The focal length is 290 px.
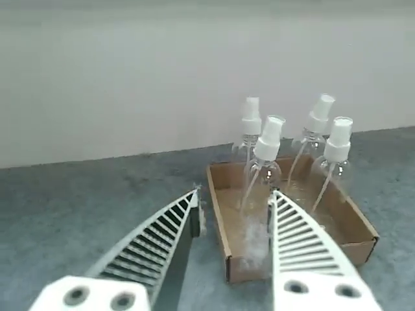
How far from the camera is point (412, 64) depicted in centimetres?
48.7

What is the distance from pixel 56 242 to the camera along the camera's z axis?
33.6 cm

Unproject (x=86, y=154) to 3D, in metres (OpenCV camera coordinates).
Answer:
(-0.197, -0.001, 0.485)

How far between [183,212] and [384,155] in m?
0.447

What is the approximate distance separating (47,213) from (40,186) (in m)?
0.062

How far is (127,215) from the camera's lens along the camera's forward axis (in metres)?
0.366

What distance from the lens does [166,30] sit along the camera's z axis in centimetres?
39.7

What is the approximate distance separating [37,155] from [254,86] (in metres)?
0.365

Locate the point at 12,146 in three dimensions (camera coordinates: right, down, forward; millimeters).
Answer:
(-302, -12, 458)

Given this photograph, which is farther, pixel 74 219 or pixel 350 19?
pixel 350 19

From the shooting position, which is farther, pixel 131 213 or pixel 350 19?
pixel 350 19

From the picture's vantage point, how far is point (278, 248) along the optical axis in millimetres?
93

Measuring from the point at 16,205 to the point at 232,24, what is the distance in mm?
377

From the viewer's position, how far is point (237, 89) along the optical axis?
466 mm

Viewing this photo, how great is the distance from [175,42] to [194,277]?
303 millimetres

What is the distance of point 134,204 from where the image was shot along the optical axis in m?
0.383

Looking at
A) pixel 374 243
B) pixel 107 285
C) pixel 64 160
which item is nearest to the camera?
pixel 107 285

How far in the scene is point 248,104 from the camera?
0.320 meters

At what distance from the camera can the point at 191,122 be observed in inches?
19.10

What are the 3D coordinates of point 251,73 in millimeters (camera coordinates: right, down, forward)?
(70, -126, 454)

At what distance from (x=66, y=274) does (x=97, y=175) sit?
16.3 centimetres

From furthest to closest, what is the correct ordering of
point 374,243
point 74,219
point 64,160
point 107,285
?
point 64,160 > point 74,219 > point 374,243 > point 107,285
